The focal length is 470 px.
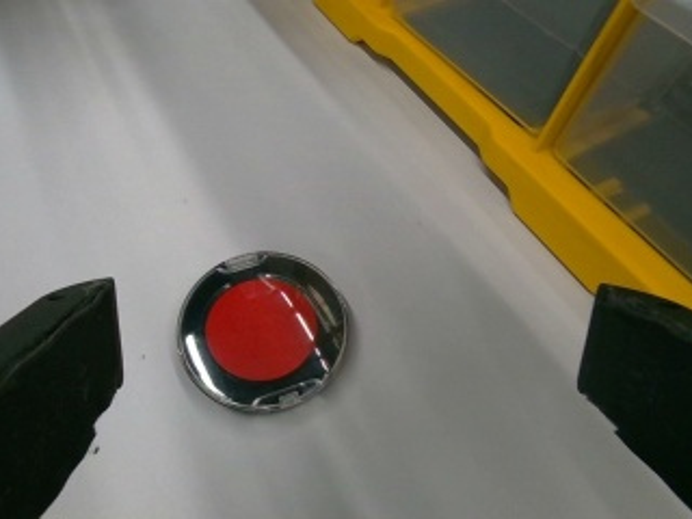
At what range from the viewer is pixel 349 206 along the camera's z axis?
21.0 centimetres

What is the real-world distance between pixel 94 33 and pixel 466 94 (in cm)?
21.2

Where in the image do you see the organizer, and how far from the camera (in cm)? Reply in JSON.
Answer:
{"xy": [548, 195], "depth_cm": 19.7}

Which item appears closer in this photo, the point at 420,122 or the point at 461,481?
the point at 461,481

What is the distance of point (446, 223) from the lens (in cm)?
21.1

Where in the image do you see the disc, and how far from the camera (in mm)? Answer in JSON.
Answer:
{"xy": [262, 329], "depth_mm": 168}

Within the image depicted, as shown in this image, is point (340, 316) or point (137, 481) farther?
point (340, 316)

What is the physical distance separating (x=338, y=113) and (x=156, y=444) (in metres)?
0.17

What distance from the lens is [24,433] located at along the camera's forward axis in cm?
5.8

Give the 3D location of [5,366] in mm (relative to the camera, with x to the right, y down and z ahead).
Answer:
(-44, 14, 56)

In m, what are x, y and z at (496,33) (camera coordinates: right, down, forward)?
(0.063, -0.096, 0.206)

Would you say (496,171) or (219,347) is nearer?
(219,347)

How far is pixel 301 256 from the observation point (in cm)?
19.4

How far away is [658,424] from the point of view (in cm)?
8.0

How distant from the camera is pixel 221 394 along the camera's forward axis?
0.16m

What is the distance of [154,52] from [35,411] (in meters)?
0.25

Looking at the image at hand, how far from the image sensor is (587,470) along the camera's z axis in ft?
0.53

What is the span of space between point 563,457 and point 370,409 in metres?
0.07

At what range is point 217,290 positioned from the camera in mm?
175
